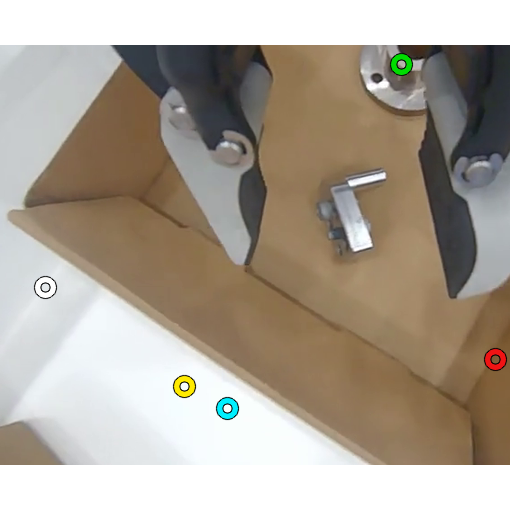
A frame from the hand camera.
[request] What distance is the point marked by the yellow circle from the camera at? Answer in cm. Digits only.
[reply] 23
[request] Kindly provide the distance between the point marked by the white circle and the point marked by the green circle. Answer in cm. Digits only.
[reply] 22
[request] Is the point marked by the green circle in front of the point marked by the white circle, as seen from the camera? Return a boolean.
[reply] true
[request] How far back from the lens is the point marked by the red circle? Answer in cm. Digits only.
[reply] 19
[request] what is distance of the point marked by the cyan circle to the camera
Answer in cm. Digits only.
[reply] 22
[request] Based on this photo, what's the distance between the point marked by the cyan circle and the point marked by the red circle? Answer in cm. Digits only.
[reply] 13
